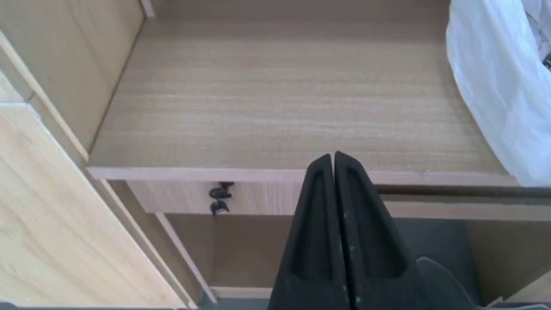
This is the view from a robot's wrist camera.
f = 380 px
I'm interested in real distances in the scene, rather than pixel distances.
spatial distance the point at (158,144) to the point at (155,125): 1.4 inches
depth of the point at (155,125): 22.1 inches
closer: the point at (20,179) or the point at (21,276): the point at (20,179)
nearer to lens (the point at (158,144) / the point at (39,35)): the point at (39,35)
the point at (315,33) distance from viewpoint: 26.5 inches
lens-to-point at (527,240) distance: 34.4 inches
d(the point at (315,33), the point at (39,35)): 16.2 inches
